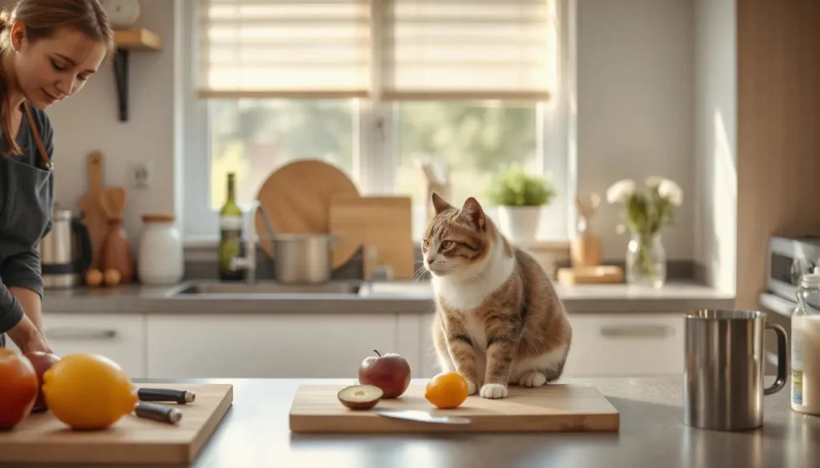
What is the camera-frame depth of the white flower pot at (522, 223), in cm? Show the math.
Edges: (497, 214), (540, 214)
Actual span across the view ≈ 15.3 cm
Apparent span = 540 − 497 = 43 px
Focal length ≈ 1000 px
Depth = focal length × actual span / apparent span = 1000 × 15.3 / 43 = 355.8 cm
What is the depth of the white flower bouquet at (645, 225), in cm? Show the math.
Edges: (652, 176), (652, 287)
Actual span across the view ≈ 37.7 cm
Apparent span = 287 − 176 = 111 px
Depth = focal length × actual span / apparent span = 1000 × 37.7 / 111 = 339.6 cm
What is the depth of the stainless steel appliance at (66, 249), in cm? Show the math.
Edges: (64, 209), (68, 288)
Actual span across the view ≈ 26.2 cm
Apparent span = √((68 − 64)² + (288 − 209)²) = 79 px
Depth = focal length × actual span / apparent span = 1000 × 26.2 / 79 = 331.6 cm
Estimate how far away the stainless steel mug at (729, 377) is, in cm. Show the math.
Edges: (735, 310), (735, 431)
Actual span across the view ≈ 17.2 cm
Apparent span = 431 − 310 = 121 px
Depth = focal length × actual span / apparent span = 1000 × 17.2 / 121 = 142.1 cm
